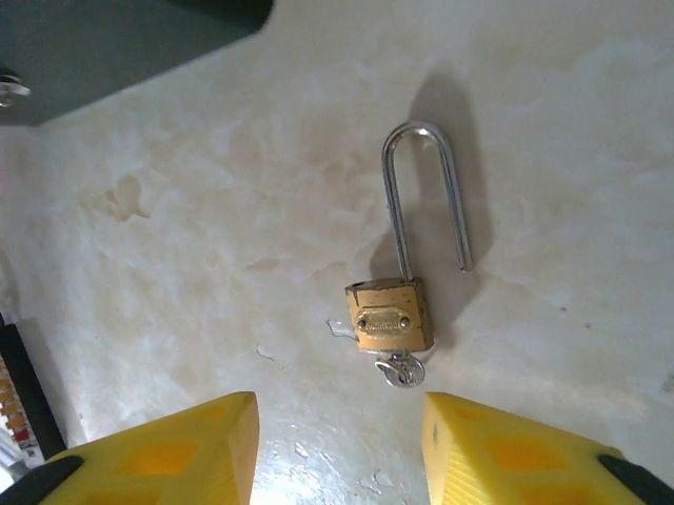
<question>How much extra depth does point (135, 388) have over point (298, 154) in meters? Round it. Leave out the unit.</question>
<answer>0.13</answer>
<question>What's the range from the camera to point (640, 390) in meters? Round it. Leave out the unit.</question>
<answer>0.12</answer>
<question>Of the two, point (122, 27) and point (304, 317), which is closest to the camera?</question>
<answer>point (122, 27)</answer>
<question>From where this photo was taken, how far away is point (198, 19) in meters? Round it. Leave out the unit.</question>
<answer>0.15</answer>
